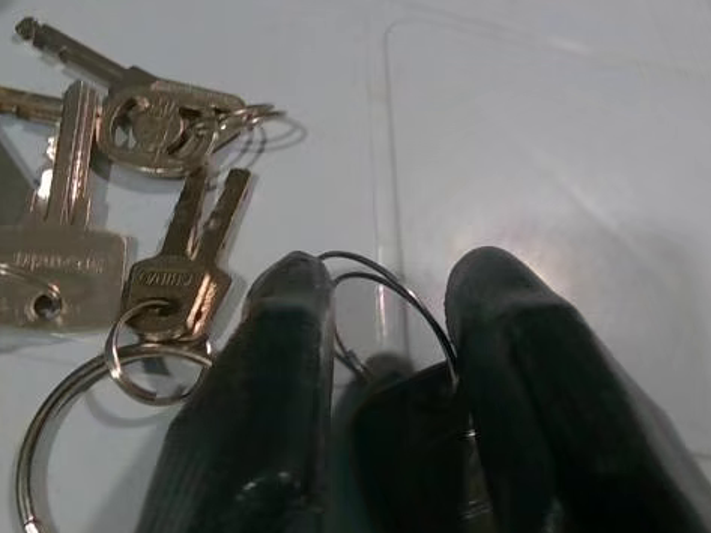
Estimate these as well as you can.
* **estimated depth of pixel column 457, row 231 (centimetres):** 13.4
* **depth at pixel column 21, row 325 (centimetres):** 10.2
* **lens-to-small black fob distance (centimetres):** 9.6
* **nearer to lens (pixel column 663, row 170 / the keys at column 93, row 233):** keys at column 93, row 233
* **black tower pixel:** Black tower not found
